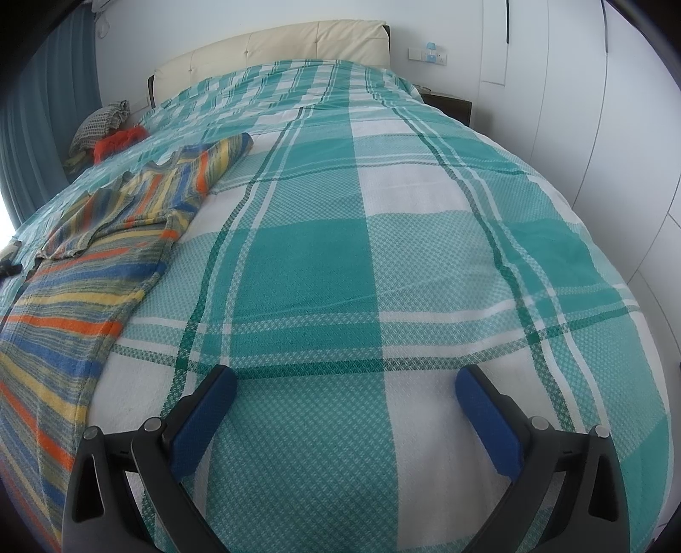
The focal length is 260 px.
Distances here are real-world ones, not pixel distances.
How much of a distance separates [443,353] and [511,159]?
0.872 feet

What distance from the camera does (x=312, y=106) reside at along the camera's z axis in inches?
17.43

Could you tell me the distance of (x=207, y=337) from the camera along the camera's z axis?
108 mm

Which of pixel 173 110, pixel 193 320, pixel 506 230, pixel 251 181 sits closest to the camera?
pixel 193 320

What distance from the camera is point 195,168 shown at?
0.24 metres

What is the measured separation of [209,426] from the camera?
72mm

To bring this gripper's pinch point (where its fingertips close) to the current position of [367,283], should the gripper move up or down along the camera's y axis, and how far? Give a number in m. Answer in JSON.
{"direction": "up", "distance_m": 0.040}

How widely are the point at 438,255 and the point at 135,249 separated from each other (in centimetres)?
21.3

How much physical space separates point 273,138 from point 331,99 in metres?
0.54

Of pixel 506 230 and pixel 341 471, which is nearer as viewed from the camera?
pixel 341 471

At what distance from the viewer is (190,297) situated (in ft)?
0.41

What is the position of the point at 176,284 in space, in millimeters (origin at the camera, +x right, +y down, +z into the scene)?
(-99, -4, 132)

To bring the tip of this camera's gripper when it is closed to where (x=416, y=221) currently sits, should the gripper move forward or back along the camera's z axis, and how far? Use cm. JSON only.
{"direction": "forward", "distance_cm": 2.4}

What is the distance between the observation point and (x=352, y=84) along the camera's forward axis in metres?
0.90

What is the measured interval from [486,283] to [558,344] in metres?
0.05

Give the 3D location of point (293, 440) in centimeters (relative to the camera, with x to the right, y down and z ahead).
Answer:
(-1.7, 5.1, 7.8)

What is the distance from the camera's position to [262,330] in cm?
10.9

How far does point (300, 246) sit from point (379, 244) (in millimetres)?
45

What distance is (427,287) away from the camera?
0.395 ft

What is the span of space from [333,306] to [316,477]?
7.2cm

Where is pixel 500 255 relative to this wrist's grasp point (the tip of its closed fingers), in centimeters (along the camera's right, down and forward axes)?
(9.0, -5.7, 0.2)

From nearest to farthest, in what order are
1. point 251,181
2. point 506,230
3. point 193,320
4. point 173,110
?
point 193,320 < point 506,230 < point 251,181 < point 173,110

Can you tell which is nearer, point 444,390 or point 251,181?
point 444,390

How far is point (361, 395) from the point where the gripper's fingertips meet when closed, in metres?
0.04

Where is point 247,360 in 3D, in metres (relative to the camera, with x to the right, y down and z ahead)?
(-0.040, 0.028, 0.100)

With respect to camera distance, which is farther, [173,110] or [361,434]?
[173,110]

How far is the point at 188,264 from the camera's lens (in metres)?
0.14
